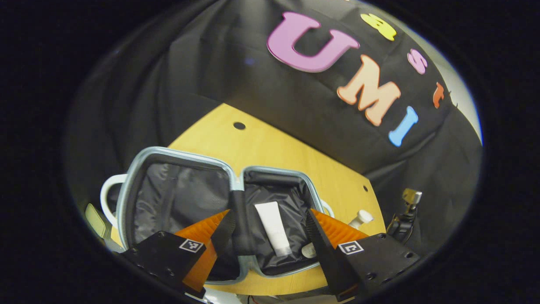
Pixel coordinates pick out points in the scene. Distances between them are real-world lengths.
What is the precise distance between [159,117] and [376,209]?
57.74 inches

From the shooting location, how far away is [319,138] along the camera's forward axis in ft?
2.296

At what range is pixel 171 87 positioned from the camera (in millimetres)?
518

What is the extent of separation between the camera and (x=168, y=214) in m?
0.191

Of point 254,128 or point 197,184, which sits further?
point 254,128

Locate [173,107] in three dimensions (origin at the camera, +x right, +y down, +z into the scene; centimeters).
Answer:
(-53.8, -28.6, 61.2)

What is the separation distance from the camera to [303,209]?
0.376m

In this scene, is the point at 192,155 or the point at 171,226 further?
the point at 192,155

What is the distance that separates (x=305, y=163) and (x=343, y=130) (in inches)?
11.25

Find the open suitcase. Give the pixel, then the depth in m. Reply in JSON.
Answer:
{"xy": [186, 156], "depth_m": 0.280}

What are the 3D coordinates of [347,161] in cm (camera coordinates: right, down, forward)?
(47.4, 6.2, 76.5)

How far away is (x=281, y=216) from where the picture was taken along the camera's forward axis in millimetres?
334

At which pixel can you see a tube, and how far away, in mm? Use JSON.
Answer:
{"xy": [273, 227], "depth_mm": 279}

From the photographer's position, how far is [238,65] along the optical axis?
1.597ft

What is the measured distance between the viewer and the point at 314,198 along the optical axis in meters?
0.364

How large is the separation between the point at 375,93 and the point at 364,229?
2.351 feet

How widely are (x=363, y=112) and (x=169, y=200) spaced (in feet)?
2.643

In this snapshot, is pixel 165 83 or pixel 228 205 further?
pixel 165 83

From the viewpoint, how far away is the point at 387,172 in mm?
789
